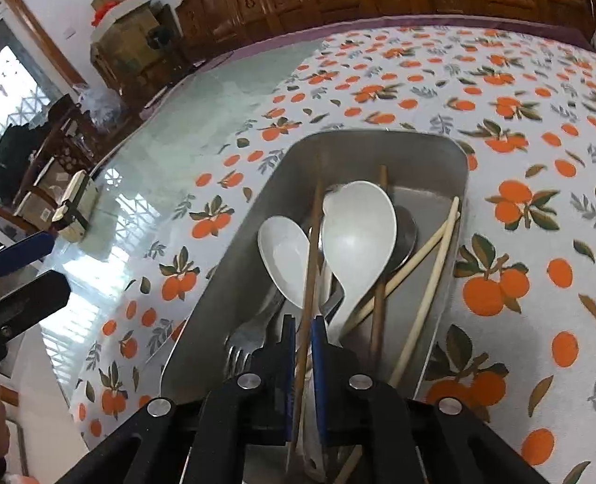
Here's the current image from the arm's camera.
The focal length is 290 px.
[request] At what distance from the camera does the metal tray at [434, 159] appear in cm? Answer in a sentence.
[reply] The distance from the camera to the metal tray at [434, 159] comes out to 16.2 cm.
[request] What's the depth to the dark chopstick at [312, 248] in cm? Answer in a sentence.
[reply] The depth of the dark chopstick at [312, 248] is 17.8 cm.
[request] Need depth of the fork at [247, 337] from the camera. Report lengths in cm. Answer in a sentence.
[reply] The camera sees the fork at [247, 337] at a depth of 17.3 cm.
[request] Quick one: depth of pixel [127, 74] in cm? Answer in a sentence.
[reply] Looking through the camera, pixel [127, 74] is about 134.4 cm away.
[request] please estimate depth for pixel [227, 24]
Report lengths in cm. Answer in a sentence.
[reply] The range from the camera to pixel [227, 24] is 124.4 cm.
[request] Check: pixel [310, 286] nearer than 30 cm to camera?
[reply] yes
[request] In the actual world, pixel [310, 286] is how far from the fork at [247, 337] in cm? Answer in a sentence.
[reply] A string stretched from pixel [310, 286] to the fork at [247, 337] would measure 5.2 cm.
